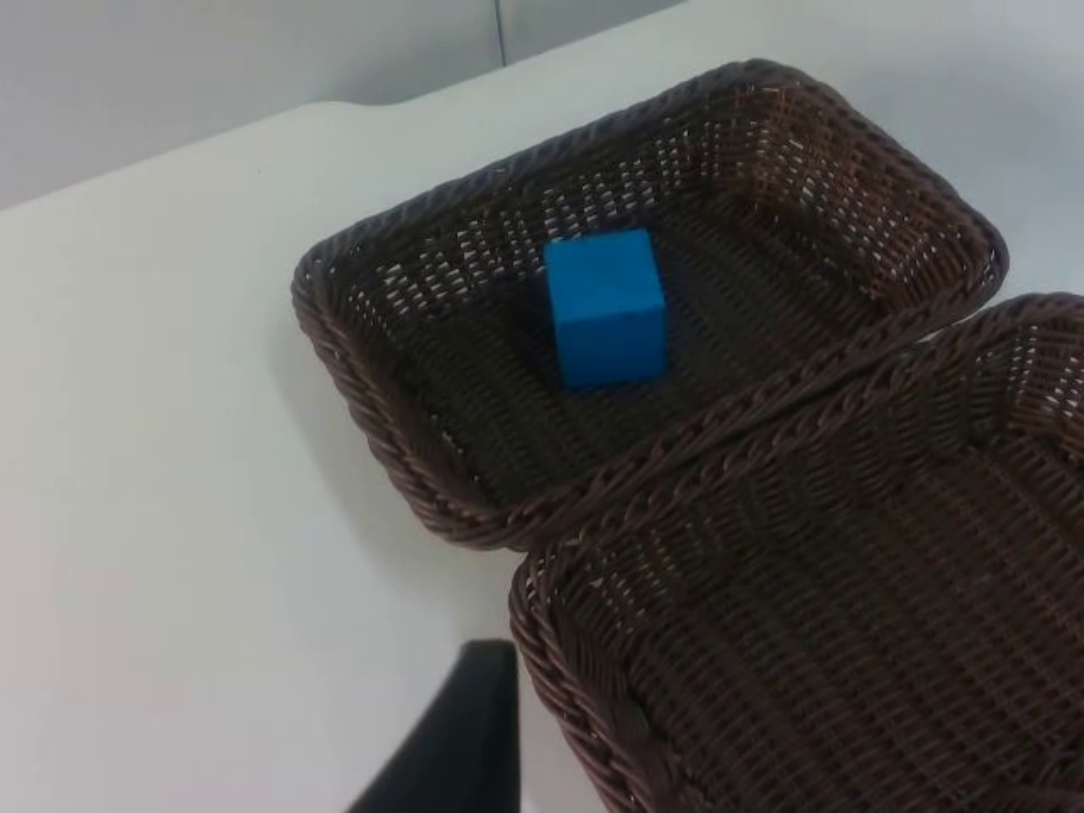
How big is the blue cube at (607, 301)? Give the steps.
Actual span ≈ 7.1 cm
Edge pixels: (598, 234), (619, 383)
Span in pixels = √((619 − 598)² + (383 − 234)²) = 150 px
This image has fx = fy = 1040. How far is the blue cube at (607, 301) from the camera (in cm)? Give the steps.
Distance = focal length × actual span ÷ span in pixels = 1040 × 7.1 ÷ 150 = 49.2 cm
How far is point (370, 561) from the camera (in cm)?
47.3
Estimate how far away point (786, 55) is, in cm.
66.3
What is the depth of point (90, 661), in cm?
45.3
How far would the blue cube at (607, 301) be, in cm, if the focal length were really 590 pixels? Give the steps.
Distance = focal length × actual span ÷ span in pixels = 590 × 7.1 ÷ 150 = 27.9 cm
